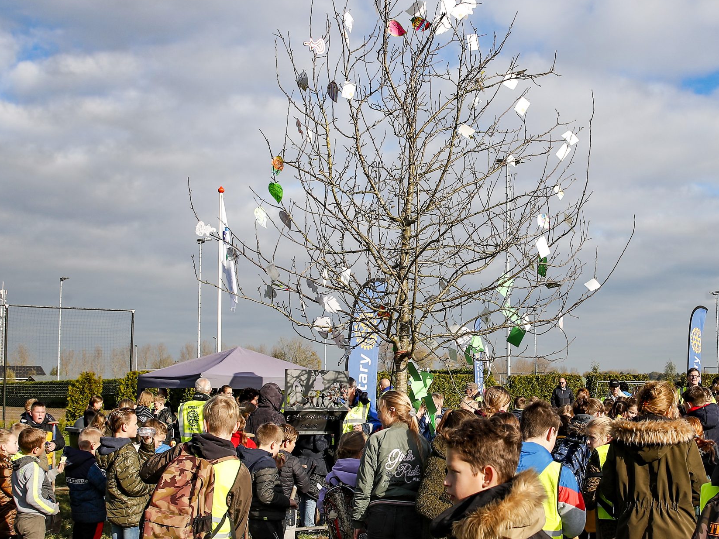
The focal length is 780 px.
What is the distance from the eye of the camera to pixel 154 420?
7.10 metres

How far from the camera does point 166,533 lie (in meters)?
4.16

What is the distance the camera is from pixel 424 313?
5672 millimetres

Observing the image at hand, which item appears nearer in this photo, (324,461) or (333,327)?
(333,327)

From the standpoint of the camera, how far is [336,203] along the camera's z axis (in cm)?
552

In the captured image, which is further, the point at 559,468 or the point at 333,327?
the point at 333,327

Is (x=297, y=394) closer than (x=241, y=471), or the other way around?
(x=241, y=471)

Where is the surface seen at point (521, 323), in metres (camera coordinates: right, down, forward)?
(1.19, 0.40, 5.66)

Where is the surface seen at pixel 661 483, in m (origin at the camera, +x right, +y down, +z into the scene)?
(1.59, 1.13, 4.04)

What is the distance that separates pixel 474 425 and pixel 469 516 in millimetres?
409

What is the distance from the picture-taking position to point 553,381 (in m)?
27.4

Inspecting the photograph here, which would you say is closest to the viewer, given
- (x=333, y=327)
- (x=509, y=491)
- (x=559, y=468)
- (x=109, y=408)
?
(x=509, y=491)

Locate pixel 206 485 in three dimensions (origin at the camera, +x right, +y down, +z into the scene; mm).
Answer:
(-828, 1173, 4321)

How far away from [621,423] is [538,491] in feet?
6.56

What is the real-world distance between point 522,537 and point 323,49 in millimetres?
4100

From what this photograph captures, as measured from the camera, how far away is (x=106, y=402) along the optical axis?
21372 mm

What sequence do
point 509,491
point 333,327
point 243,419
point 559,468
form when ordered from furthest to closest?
point 243,419 > point 333,327 > point 559,468 > point 509,491

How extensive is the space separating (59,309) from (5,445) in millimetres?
9605

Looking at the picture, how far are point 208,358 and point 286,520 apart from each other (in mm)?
11008

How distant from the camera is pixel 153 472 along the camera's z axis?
4.62 metres

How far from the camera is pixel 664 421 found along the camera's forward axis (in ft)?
13.3

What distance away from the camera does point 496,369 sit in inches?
291

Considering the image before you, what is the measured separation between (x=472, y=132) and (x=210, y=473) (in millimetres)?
2931
